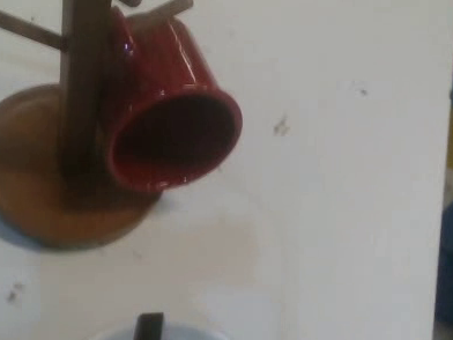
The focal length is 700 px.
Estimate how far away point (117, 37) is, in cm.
43.1
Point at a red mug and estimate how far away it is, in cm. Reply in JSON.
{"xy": [171, 126], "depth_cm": 52.2}
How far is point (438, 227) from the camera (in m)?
0.601
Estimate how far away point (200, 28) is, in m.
0.671
